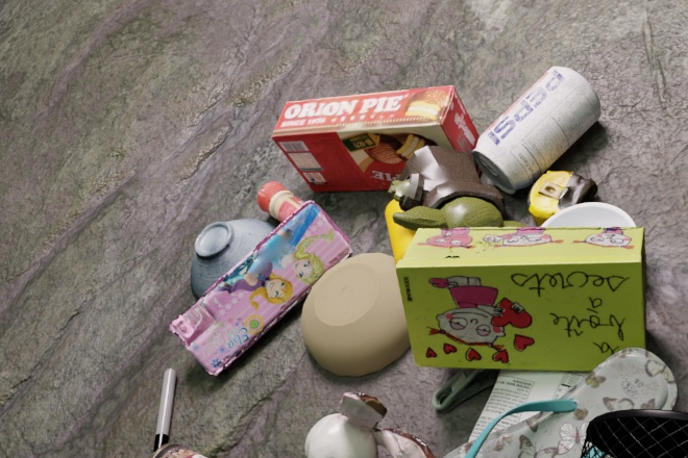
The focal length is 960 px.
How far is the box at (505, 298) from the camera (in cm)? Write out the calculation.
Endpoints: (402, 298), (645, 298)
Physical size ≈ 22.7 cm
Apparent size = 645 - 402 = 243 px
Depth = focal length · physical size / apparent size = 960 · 22.7 / 243 = 89.7 cm
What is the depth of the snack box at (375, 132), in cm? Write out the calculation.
Endpoints: (279, 150), (477, 131)
Physical size ≈ 23.8 cm
Apparent size = √((477 - 279)² + (150 - 131)²) = 199 px
Depth = focal length · physical size / apparent size = 960 · 23.8 / 199 = 114.8 cm
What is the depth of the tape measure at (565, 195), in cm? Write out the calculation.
Endpoints: (530, 214), (595, 181)
Physical size ≈ 7.7 cm
Apparent size = √((595 - 530)² + (214 - 181)²) = 73 px
Depth = focal length · physical size / apparent size = 960 · 7.7 / 73 = 101.3 cm
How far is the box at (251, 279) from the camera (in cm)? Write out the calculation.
Endpoints: (190, 352), (333, 221)
Physical size ≈ 22.9 cm
Apparent size = √((333 - 190)² + (352 - 221)²) = 194 px
Depth = focal length · physical size / apparent size = 960 · 22.9 / 194 = 113.3 cm
